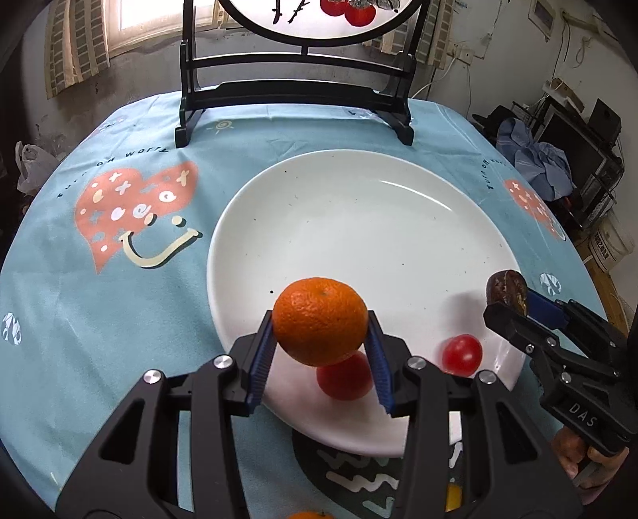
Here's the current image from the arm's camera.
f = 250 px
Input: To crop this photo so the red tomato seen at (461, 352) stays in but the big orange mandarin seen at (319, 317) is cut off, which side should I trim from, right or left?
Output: Left.
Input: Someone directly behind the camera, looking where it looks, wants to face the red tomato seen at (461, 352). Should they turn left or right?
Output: Right.
